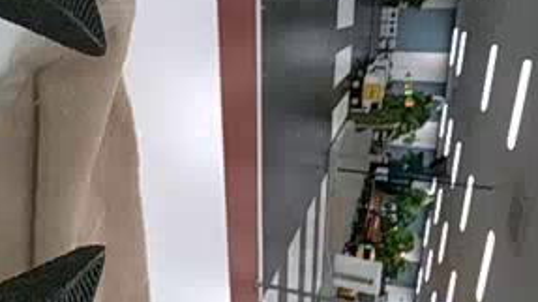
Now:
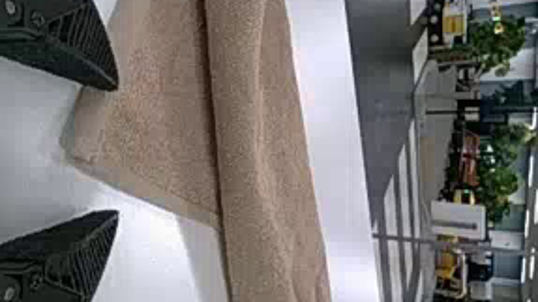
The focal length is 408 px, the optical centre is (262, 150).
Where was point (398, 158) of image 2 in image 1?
[307, 211]
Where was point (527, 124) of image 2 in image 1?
[427, 189]
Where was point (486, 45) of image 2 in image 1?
[398, 115]
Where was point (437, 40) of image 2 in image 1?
[357, 103]
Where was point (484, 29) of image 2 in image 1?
[398, 100]
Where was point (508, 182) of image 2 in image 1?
[406, 242]
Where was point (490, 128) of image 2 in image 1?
[396, 189]
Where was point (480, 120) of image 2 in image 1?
[388, 181]
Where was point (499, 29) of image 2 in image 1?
[410, 102]
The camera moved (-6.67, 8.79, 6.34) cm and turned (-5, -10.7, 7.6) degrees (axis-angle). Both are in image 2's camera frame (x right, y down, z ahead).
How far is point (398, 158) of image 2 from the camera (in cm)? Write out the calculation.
Match in image 1: (307, 211)
Lens distortion: small
With the camera's turn undone = (307, 211) rotated by (5, 10.7, -7.6) degrees = (391, 165)
Disparity in x = 391 - 398 = -7 px, too small to triangulate
Depth by eye ≈ 532.0 cm
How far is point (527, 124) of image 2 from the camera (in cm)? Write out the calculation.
Match in image 1: (427, 189)
Lens distortion: small
With the camera's turn undone = (427, 189) rotated by (5, 10.7, -7.6) degrees = (525, 126)
Disparity in x = 525 - 527 = -2 px, too small to triangulate
Depth by eye ≈ 1229.5 cm
